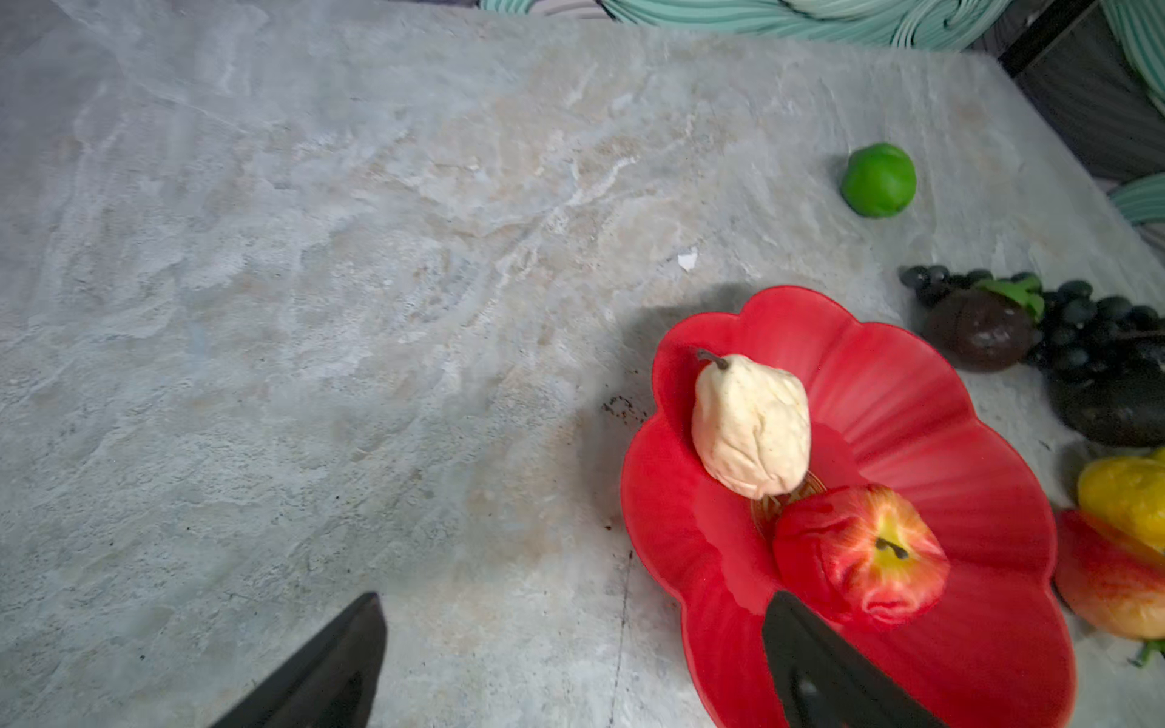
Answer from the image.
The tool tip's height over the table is 0.147 m.
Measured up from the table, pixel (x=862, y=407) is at 0.017 m.
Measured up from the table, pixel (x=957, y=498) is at 0.027 m.
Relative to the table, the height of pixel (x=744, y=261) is 0.000 m.
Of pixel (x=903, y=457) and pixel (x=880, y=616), pixel (x=880, y=616) is higher.
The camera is 0.252 m above the table.
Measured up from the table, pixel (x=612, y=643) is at 0.000 m.
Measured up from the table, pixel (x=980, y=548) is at 0.031 m.
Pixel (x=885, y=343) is 0.045 m above the table.
